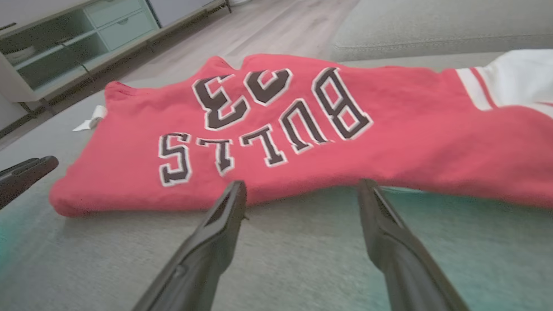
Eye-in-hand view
Q: Estimate, in the real 3D scene, the distance from the low cabinet at [85, 33] to the garment at [298, 128]. Measure in mm. Digits only.
A: 2170
Q: How much distance lies between pixel [303, 50] and pixel [377, 103], point to point? Measure in mm. Digits only.
A: 1425
Q: What's the depth of the garment at [298, 128] in this frame? Measure in mm. Digits only.
A: 204
Q: distance camera the low cabinet at [85, 33]
Measure in mm. Digits only.
A: 1833
Q: Pixel [155, 227] is how far from the camera? Measure in mm. Digits only.
A: 182
Q: How far does pixel [191, 52] lie from the point of view of this shot? Measure in mm. Digits only.
A: 2100
